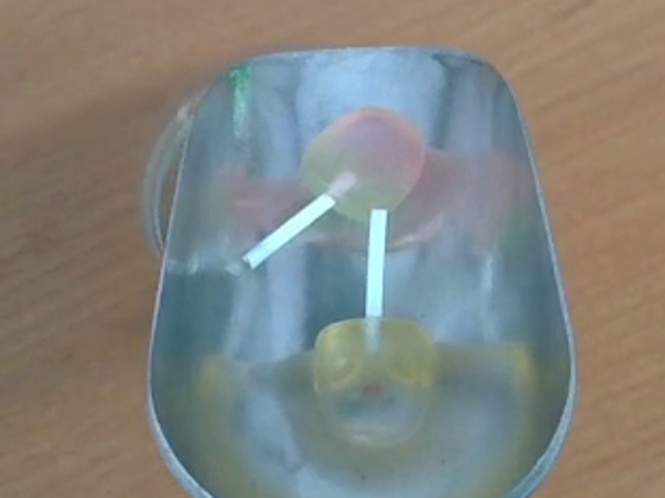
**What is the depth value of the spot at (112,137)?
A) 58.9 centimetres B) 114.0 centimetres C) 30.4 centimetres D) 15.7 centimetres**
C

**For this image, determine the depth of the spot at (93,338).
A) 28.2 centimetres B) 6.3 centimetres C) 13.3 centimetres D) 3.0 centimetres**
A

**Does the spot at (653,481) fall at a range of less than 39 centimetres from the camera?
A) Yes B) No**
A

